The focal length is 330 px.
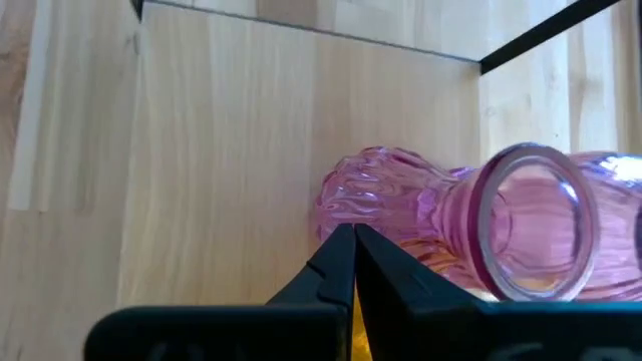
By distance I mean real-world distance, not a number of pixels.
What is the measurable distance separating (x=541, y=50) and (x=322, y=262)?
0.318 m

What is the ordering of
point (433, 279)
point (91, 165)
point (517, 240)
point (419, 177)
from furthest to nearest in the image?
point (91, 165), point (419, 177), point (517, 240), point (433, 279)

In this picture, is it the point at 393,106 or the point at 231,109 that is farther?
the point at 393,106

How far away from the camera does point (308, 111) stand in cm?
17.5

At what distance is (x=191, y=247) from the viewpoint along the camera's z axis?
0.154 meters

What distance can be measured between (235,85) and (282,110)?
0.027 metres

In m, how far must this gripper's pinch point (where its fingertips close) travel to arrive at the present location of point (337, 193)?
0.059

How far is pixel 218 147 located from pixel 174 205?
3.4 cm

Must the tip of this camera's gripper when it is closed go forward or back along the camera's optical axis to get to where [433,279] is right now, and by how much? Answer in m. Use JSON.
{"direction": "back", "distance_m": 0.043}

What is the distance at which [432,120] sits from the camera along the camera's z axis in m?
0.198

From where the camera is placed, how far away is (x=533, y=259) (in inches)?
5.24

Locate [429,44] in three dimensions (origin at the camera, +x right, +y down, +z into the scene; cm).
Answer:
(8.1, -10.8, 25.5)

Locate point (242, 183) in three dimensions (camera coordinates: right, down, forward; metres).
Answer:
(-0.042, 0.001, 0.163)

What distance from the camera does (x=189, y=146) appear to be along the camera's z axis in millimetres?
157

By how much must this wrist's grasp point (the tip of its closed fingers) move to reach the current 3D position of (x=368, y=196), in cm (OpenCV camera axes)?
(1.0, -1.1, 5.4)

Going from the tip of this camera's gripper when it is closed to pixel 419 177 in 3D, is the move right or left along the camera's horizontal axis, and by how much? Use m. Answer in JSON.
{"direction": "right", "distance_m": 0.036}

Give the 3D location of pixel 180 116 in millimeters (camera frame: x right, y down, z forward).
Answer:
(-71, -31, 157)

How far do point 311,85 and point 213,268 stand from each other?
0.349 ft

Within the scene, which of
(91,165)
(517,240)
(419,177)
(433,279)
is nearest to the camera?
(433,279)

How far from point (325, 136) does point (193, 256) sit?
89mm

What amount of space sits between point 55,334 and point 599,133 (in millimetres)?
437

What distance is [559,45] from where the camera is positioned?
0.970ft

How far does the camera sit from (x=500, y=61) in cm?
19.7

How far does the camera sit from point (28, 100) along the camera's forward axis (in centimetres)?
17.8

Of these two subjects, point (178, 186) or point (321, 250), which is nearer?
point (321, 250)

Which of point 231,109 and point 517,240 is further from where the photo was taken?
point 231,109

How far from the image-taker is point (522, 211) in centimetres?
13.7
